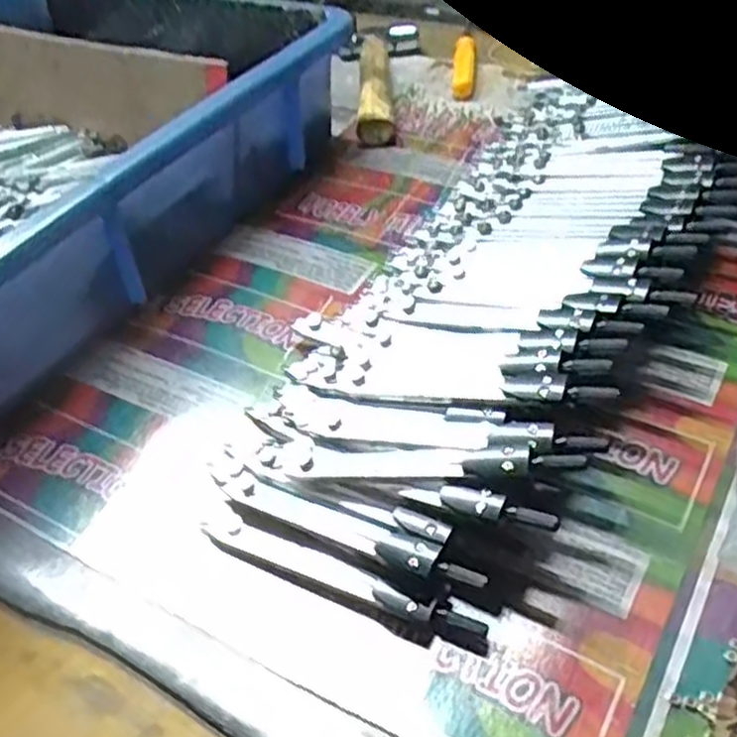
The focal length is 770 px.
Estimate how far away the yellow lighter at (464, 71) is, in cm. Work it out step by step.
Endpoints: (466, 33), (462, 101)
Real span ~ 4.8 cm
Apparent span = sqrt((466 - 462)**2 + (101 - 33)**2) = 68 px
Distance from the camera = focal length * real span / apparent span = 770 * 4.8 / 68 = 54.4 cm
